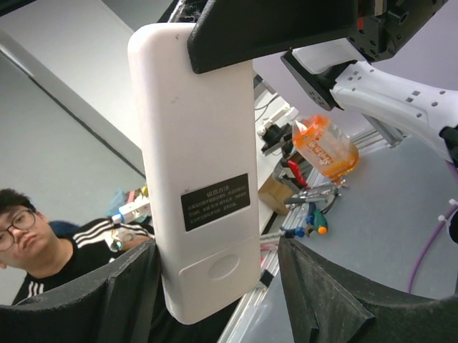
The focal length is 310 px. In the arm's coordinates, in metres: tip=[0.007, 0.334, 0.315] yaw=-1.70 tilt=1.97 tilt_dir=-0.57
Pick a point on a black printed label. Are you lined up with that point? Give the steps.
Black printed label: pixel (212, 201)
Where the gripper would land if lowered vertically: (243, 252)
Gap right in the picture ≈ 0.012 m, after correcting for the viewing angle (in raw pixels, the point is left of the landing spot)
Gap up in the picture ≈ -0.012 m, after correcting for the viewing angle (in raw pixels, the point is above the landing spot)
Picture right, in the arm's axes = (cos(yaw), sin(yaw)) = (cos(-1.70), sin(-1.70)) = (-0.129, -0.992)
Picture up, in the arm's axes = (-sin(yaw), cos(yaw)) = (0.992, -0.129)
Move = gap right * picture right + gap up * picture up = 0.012 * (-0.129, -0.992) + (-0.012) * (0.992, -0.129) = (-0.013, -0.010) m
Target = tip + move = (0.007, 0.334) + (-0.013, -0.010) = (-0.006, 0.324) m
Length of the move = sqrt((-0.013)^2 + (-0.010)^2) = 0.016 m
Lined up (within 0.02 m)? 0.016 < 0.02, so yes
